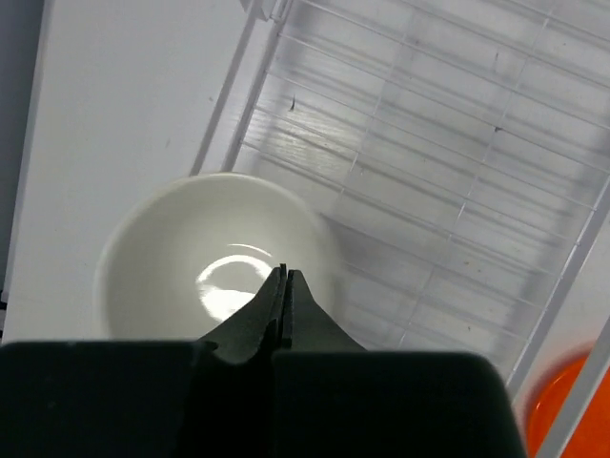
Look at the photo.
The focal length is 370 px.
the spot at pixel [177, 59] camera depth - 313 mm
the spot at pixel [598, 253] camera depth - 307 mm
the spot at pixel [540, 198] camera depth - 306 mm
the spot at pixel [371, 258] camera depth - 321 mm
the spot at pixel [161, 400] camera depth - 31 mm
the spot at pixel [576, 34] camera depth - 291 mm
depth reading for the spot at pixel [377, 263] - 321 mm
3D dist the spot at pixel [161, 400] to the spot at pixel [177, 59] - 337 mm
